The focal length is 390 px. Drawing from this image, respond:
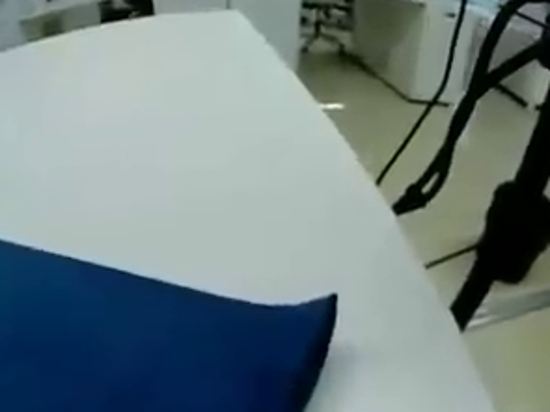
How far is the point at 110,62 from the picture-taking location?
48.3 centimetres

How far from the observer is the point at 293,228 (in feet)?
0.70

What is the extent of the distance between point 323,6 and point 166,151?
11.707 ft

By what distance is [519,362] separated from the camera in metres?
0.96

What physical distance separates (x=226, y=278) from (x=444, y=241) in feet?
4.71

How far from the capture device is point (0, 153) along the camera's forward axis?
29.0 cm

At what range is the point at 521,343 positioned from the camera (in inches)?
40.07

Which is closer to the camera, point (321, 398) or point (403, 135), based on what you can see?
point (321, 398)

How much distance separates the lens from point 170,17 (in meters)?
0.74

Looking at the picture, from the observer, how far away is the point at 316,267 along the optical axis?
0.626 feet

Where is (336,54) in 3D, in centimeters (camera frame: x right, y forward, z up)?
(55.6, 332.7, 135.5)

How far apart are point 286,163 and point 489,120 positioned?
2791 millimetres

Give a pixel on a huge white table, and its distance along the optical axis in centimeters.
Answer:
[165, 118], 32.3 centimeters

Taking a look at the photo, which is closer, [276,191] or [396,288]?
[396,288]

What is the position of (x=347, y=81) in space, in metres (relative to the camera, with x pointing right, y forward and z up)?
(0.532, 2.763, 0.920)

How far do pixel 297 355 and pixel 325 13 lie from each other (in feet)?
12.52

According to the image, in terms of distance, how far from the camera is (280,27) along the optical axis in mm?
2099

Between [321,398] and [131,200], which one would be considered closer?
[321,398]
